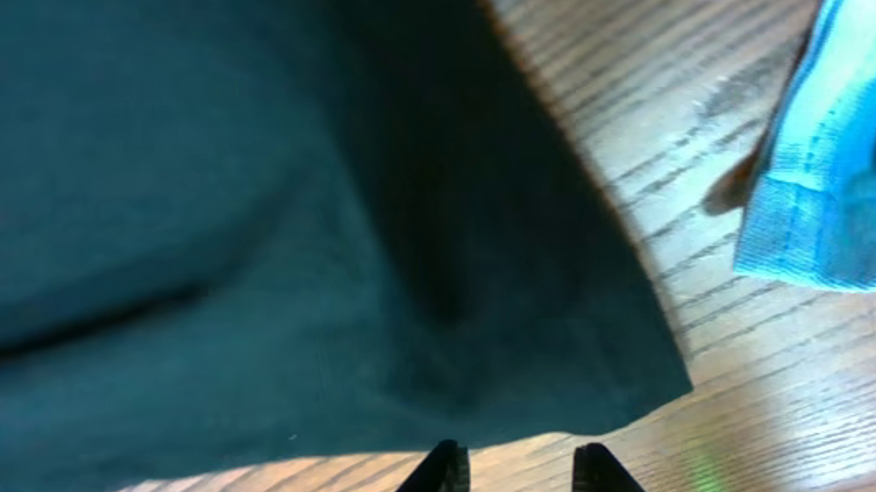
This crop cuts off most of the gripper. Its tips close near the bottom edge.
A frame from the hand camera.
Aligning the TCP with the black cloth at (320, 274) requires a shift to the left.
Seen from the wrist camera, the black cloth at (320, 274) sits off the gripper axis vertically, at 18 mm up.
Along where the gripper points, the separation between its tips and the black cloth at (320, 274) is 45 mm.
